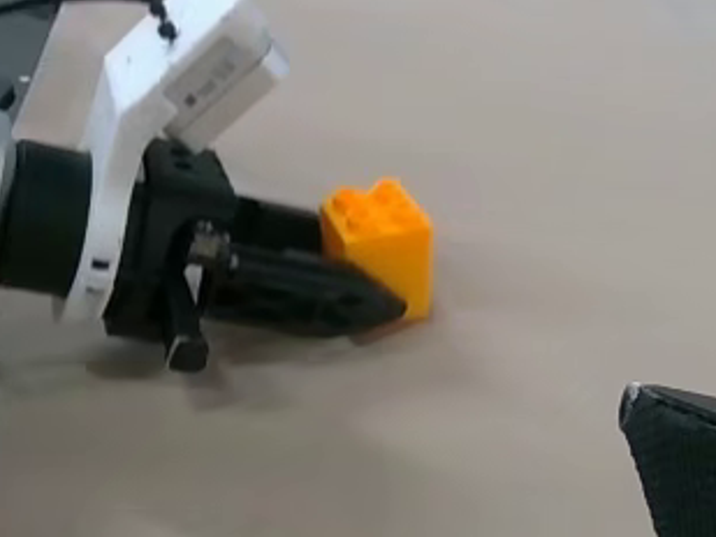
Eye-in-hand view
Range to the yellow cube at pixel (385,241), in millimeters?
307 mm, roughly.
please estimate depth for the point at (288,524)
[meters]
About 0.251 m.
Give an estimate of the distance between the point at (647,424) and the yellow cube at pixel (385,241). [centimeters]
Close to 20.7 cm.
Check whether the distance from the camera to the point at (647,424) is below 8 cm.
no
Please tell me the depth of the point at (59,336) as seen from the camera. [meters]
The point at (59,336) sits about 0.313 m away.
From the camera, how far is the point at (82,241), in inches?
Around 10.3 in.
